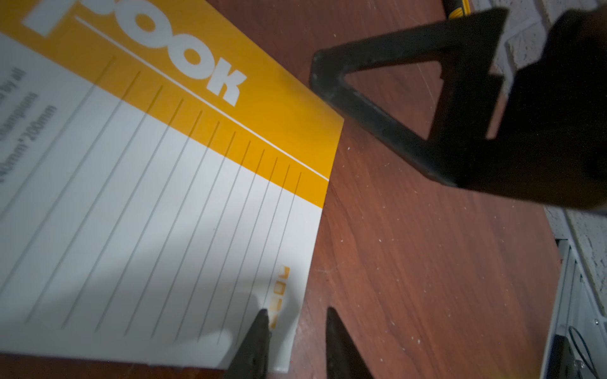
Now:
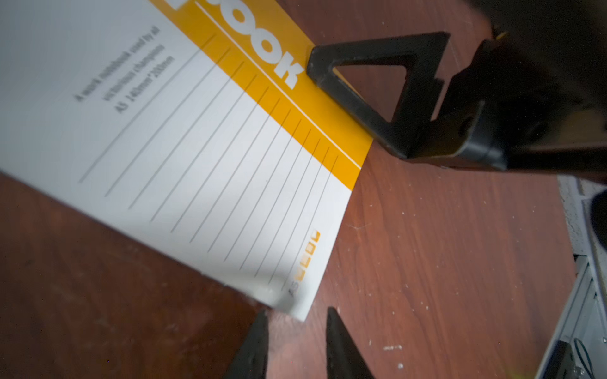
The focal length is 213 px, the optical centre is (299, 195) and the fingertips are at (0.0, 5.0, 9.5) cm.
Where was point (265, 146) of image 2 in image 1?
[206, 187]
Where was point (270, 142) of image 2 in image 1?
[212, 180]
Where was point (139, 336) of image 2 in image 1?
out of view
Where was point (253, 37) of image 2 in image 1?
[171, 48]
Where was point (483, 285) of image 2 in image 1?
[475, 298]
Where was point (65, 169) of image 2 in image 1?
out of view
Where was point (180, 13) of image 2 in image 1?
[54, 40]
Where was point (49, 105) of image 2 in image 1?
out of view
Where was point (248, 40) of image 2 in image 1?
[165, 55]
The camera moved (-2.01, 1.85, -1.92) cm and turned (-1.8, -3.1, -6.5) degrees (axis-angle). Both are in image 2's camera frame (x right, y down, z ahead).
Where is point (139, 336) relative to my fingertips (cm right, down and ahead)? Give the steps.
Match in image 1: out of view, so can't triangulate
Estimated depth ≈ 8.6 cm
Right of the camera ≈ -6.4 cm
Down from the camera ≈ 5.3 cm
Offset = (right, down, depth) - fingertips = (-6.4, 5.3, 8.6) - (0.0, 5.0, 9.5) = (-6.4, 0.3, -0.9) cm
If I closed now, would that point be between the fingertips? no
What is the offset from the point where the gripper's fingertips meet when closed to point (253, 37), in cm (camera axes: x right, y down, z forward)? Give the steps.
Match in image 1: (171, 48)
Lens distortion: small
Without the rotation = (171, 48) rotated by (1.8, 3.1, 6.5) degrees = (201, 29)
Shift in x = 201 - 253 = -52 px
Pixels from centre = 201 - 299 = -98 px
Depth = (focal length × move right - pixels from centre × move ahead) / shift = (213 × (-2.01) - (-98) × (-1.92)) / (-52) = (-428.13 - 188.16) / (-52) = -616.29 / (-52) = 11.9 cm
Right of the camera ≈ -2.5 cm
Down from the camera ≈ -8.3 cm
Offset = (right, down, depth) - fingertips = (-2.5, -8.3, 11.9) - (0.0, 5.0, 9.5) = (-2.5, -13.3, 2.4) cm
If I closed now, would that point be between the fingertips? no
